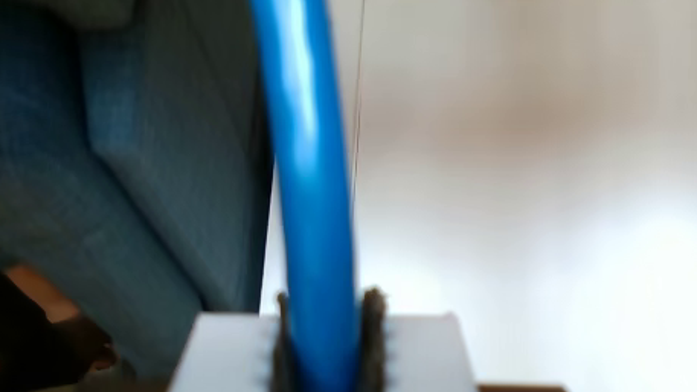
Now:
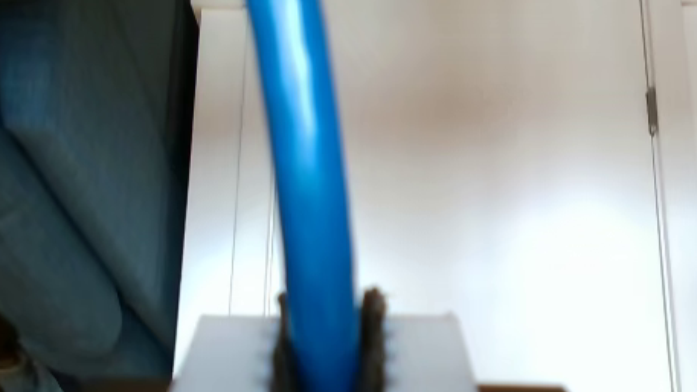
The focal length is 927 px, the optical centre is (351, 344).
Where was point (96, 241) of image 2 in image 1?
[179, 254]
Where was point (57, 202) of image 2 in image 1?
[141, 218]
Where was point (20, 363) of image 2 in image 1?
[116, 364]
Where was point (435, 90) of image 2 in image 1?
[513, 101]
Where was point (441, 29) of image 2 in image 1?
[521, 40]
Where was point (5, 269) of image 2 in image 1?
[93, 281]
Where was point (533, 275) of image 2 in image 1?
[608, 285]
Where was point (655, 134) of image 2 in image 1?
out of view
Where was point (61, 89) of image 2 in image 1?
[145, 114]
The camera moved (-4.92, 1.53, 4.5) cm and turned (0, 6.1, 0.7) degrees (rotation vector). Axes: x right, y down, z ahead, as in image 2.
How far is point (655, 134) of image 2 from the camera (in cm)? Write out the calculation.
In image 1: out of view, so can't triangulate
Depth ≈ 181.8 cm
